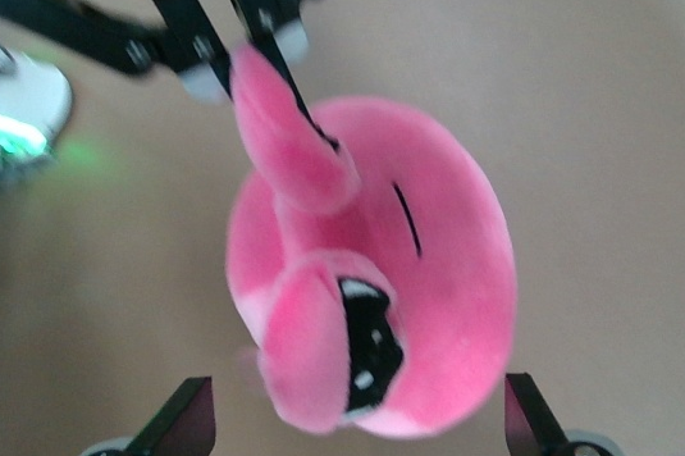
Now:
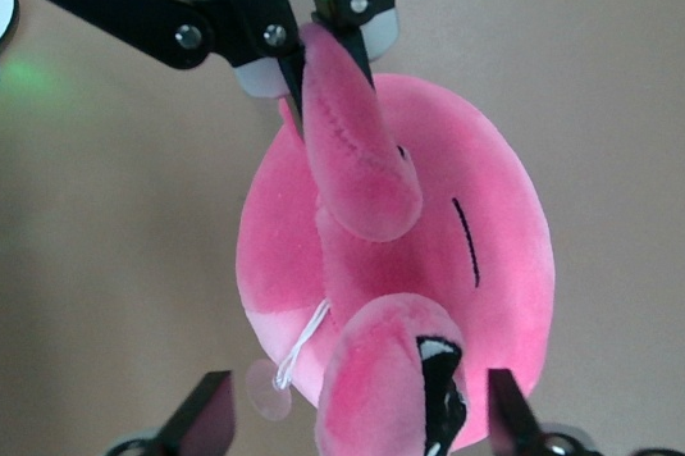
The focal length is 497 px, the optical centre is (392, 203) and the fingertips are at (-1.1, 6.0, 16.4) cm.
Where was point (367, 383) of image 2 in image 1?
[292, 309]
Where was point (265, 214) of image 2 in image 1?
[243, 215]
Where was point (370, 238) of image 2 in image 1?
[310, 210]
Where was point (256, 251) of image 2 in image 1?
[237, 247]
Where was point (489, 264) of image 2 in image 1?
[432, 239]
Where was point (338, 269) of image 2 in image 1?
[291, 243]
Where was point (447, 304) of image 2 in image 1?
[385, 266]
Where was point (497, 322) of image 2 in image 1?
[445, 290]
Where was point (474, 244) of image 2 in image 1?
[414, 220]
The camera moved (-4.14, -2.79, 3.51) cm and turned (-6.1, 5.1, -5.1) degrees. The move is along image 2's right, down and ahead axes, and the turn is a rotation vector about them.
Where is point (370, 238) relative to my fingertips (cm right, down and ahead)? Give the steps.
Same point in image 1: (310, 210)
Lens distortion: small
With the camera's turn undone = (310, 210) rotated by (6.1, -5.1, 5.1) degrees = (265, 147)
Shift in x = 265 − 370 = -105 px
Pixels from centre = 265 − 392 = -127 px
Depth = (focal length × move right − pixels from centre × move ahead) / shift = (497 × (-4.14) − (-127) × 3.51) / (-105) = (-2057.58 − (-445.77)) / (-105) = -1611.81 / (-105) = 15.4 cm
Right of the camera = (x − centre x) × depth / focal length = (370 − 392) × 15.4 / 497 = -0.7 cm
Down from the camera = (y − centre y) × depth / focal length = (238 − 203) × 15.4 / 497 = 1.1 cm
Offset = (right, down, depth) − fingertips = (-0.7, 1.1, 15.4) − (-1.1, 6.0, 16.4) = (0.4, -4.9, -1.0) cm
Between the fingers? no
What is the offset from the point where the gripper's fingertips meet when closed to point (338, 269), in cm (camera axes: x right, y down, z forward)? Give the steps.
Same point in image 1: (291, 243)
Lens distortion: small
With the camera's turn undone = (291, 243) rotated by (6.1, -5.1, 5.1) degrees = (243, 179)
Shift in x = 243 − 338 = -95 px
Pixels from centre = 243 − 392 = -149 px
Depth = (focal length × move right − pixels from centre × move ahead) / shift = (497 × (-4.14) − (-149) × 3.51) / (-95) = (-2057.58 − (-522.99)) / (-95) = -1534.59 / (-95) = 16.2 cm
Right of the camera = (x − centre x) × depth / focal length = (338 − 392) × 16.2 / 497 = -1.8 cm
Down from the camera = (y − centre y) × depth / focal length = (269 − 203) × 16.2 / 497 = 2.2 cm
Offset = (right, down, depth) − fingertips = (-1.8, 2.2, 16.2) − (-1.1, 6.0, 16.4) = (-0.7, -3.8, -0.2) cm
Between the fingers? no
